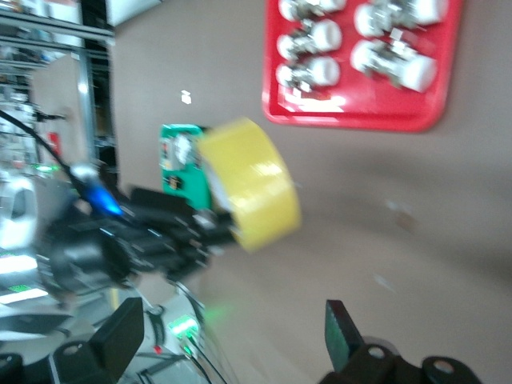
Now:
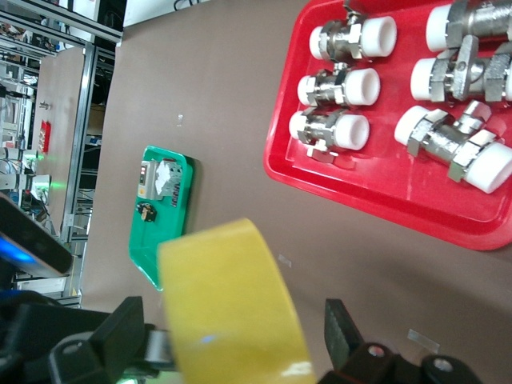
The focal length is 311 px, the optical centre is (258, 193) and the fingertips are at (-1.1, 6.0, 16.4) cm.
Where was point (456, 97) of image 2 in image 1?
[386, 30]
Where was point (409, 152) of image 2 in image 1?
[366, 77]
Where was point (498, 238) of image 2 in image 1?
[429, 119]
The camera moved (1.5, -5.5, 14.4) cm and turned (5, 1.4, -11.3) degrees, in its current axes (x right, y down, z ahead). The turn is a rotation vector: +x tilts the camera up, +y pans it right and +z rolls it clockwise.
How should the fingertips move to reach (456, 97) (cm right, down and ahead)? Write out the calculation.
Match in image 1: (386, 30)
Lens distortion: small
Corrected for the turn = (386, 30) rotated by (-5, -1.4, 11.3) degrees = (398, 90)
Shift in x = 398 - 456 = -58 px
Pixels from centre = 398 - 258 = 140 px
Depth = (focal length * move right - pixels from centre * move ahead) / shift = (311 * 1.5 - 140 * 14.4) / (-58) = (466.5 - 2016) / (-58) = -1549.5 / (-58) = 26.7 cm
Right of the camera: about 17.3 cm
Down from the camera: about -8.4 cm
From the fingertips = (right, down, depth) - fingertips = (17.3, -8.4, 26.7) - (-1.1, 6.0, 16.4) = (18.4, -14.4, 10.3) cm
Would the fingertips close on that exact spot? no
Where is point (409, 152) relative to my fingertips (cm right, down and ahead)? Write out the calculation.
Match in image 1: (366, 77)
Lens distortion: small
Corrected for the turn = (366, 77) rotated by (-5, -1.4, 11.3) degrees = (372, 129)
Shift in x = 372 - 409 = -37 px
Pixels from centre = 372 - 258 = 114 px
Depth = (focal length * move right - pixels from centre * move ahead) / shift = (311 * 1.5 - 114 * 14.4) / (-37) = (466.5 - 1641.6) / (-37) = -1175.1 / (-37) = 31.8 cm
Right of the camera: about 15.6 cm
Down from the camera: about -4.2 cm
From the fingertips = (right, down, depth) - fingertips = (15.6, -4.2, 31.8) - (-1.1, 6.0, 16.4) = (16.7, -10.2, 15.4) cm
Would the fingertips close on that exact spot? no
